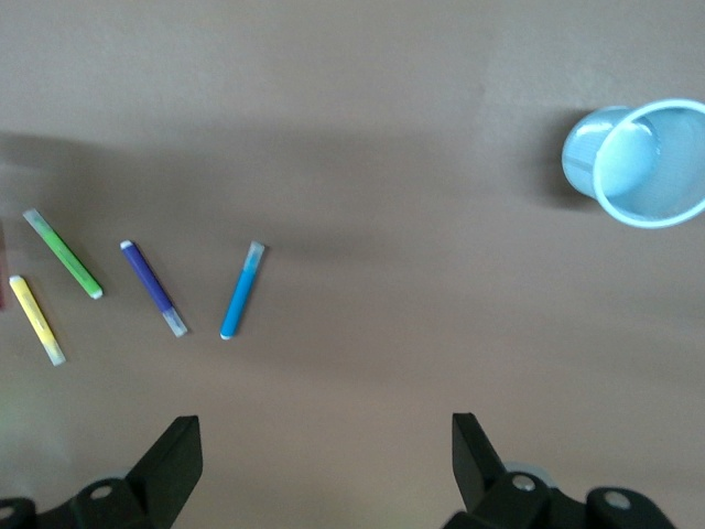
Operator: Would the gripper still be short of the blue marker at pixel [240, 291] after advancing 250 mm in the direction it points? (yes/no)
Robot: yes
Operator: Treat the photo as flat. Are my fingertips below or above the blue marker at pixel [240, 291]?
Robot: below
